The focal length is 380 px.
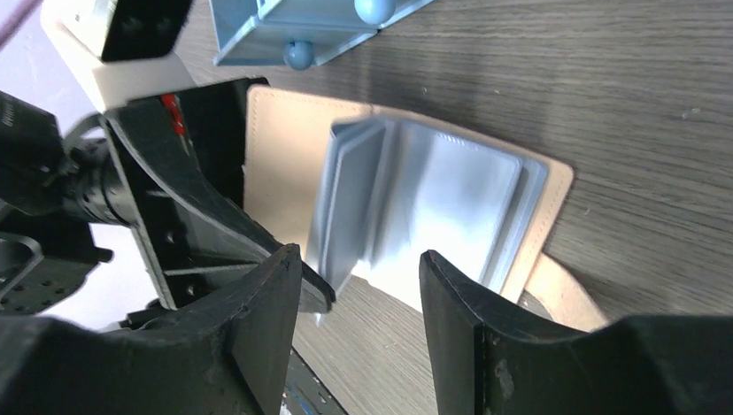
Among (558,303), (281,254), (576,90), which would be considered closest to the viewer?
(281,254)

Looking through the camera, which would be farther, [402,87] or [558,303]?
[402,87]

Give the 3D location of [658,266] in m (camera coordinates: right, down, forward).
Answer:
(0.108, 0.022, 0.140)

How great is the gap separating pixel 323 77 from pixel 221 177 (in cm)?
11.4

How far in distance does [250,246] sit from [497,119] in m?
0.128

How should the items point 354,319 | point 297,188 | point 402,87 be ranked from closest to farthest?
1. point 297,188
2. point 402,87
3. point 354,319

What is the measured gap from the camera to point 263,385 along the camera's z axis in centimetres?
9.0

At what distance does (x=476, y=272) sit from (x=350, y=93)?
14.7 centimetres

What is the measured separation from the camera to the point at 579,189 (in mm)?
156

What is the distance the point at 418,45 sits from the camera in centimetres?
20.6

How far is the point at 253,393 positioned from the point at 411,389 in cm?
22.3

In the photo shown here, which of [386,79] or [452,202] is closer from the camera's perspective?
[452,202]

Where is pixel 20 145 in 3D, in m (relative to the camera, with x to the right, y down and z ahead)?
(-0.174, -0.031, 0.192)

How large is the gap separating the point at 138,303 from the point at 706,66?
0.863 m

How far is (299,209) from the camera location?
199 millimetres

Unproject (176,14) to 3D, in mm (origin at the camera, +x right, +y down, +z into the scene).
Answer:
(-92, -93, 184)

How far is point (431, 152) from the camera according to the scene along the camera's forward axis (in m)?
0.191

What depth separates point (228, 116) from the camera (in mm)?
218

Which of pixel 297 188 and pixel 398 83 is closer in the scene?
pixel 297 188

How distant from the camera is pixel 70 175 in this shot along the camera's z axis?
0.220m

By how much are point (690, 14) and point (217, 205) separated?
184mm

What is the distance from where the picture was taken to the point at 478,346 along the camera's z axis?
68 millimetres

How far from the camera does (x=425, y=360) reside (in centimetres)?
25.7
